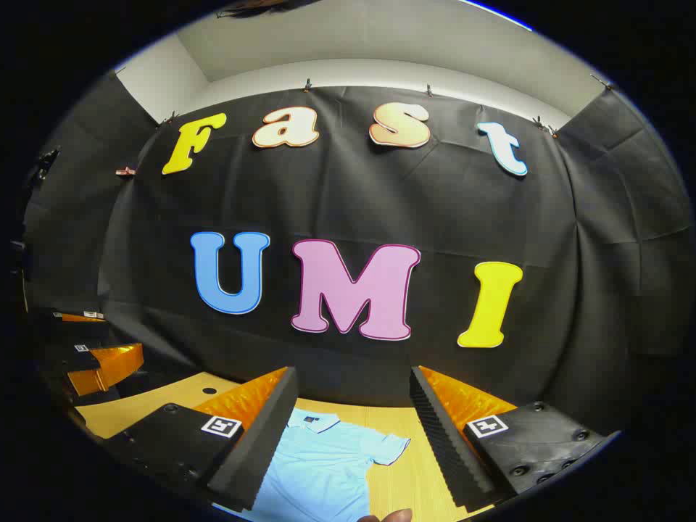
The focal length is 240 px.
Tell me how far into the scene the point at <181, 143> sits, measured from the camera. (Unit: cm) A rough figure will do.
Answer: Close to 61 cm.
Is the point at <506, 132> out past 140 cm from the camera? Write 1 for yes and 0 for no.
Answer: 0
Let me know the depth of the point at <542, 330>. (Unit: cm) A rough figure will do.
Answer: I'd estimate 55 cm.
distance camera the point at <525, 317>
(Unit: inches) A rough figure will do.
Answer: Estimated at 22 in.
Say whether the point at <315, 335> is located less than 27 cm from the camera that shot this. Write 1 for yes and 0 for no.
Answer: 0
